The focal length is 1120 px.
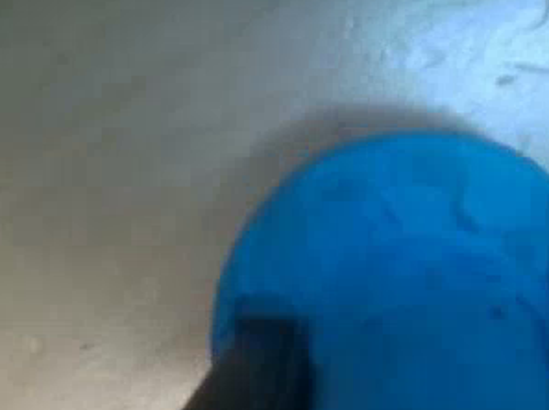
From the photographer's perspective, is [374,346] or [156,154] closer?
[374,346]

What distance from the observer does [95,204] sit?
0.15 metres

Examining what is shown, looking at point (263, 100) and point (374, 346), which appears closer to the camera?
point (374, 346)

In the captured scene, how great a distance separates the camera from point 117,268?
0.15 meters

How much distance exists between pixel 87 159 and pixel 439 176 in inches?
1.89

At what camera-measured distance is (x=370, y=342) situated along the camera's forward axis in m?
0.10

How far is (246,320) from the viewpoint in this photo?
0.12m

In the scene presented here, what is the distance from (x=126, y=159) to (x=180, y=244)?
13 mm

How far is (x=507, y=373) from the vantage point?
0.307 ft

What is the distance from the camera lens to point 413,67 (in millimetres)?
147

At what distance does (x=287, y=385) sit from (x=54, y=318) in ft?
0.19

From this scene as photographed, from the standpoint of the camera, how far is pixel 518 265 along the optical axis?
123 mm

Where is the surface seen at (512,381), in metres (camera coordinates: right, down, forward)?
(0.020, 0.015, 0.092)

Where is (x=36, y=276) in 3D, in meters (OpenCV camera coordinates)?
(-0.031, 0.009, 0.153)

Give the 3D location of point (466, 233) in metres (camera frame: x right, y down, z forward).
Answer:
(0.021, 0.003, 0.123)

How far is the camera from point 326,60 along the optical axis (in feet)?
0.48

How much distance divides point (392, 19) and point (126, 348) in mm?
57

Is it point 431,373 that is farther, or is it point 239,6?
point 239,6

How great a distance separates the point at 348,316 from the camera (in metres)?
0.11

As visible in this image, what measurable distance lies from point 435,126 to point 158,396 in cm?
5.3
